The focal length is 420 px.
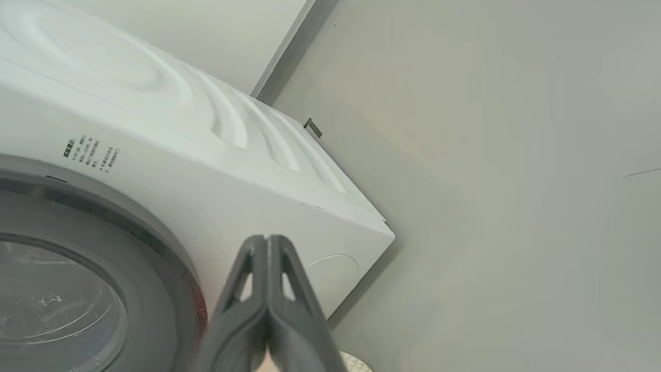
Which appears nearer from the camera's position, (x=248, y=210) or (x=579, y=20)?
(x=248, y=210)

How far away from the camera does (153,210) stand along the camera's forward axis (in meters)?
0.423

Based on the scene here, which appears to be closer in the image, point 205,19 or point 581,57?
point 581,57

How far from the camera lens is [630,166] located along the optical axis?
0.456 m

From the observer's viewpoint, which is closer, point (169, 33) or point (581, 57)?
point (581, 57)

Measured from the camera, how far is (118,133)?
0.383 m

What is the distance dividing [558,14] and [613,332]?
1.322 feet

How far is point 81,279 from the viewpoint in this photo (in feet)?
1.456

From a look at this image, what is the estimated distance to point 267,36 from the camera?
0.970 meters

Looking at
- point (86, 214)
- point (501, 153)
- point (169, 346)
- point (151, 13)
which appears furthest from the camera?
point (151, 13)

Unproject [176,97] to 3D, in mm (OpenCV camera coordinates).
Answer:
(-203, -119, 547)

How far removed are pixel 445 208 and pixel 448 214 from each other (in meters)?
0.012

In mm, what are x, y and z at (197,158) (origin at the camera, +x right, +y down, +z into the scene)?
(-139, -30, 431)

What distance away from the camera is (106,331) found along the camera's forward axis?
1.520 feet

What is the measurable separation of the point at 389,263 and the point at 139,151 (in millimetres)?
384

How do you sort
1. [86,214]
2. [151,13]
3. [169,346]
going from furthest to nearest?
1. [151,13]
2. [169,346]
3. [86,214]

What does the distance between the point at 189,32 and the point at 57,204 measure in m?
0.661

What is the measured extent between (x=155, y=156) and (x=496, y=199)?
40.1 cm

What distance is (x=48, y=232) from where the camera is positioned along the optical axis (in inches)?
14.16

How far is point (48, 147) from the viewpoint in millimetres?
358

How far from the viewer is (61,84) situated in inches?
15.05

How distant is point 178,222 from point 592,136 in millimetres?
449

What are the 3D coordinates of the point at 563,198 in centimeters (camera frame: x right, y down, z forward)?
(24.2, 1.5, 49.0)
